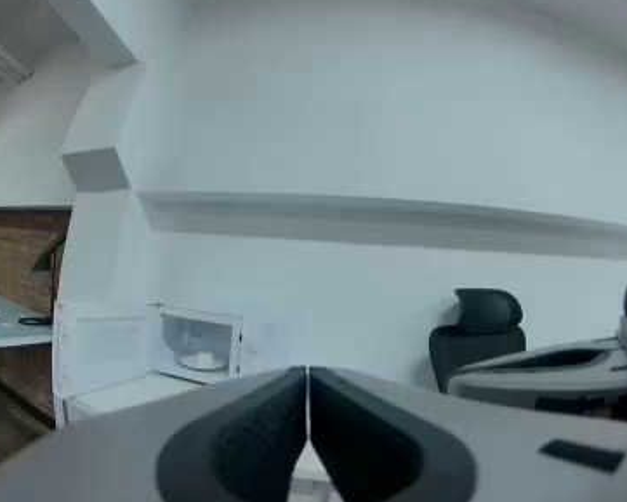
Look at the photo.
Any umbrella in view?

no

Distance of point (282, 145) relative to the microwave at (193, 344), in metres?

0.858

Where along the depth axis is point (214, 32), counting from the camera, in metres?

1.201

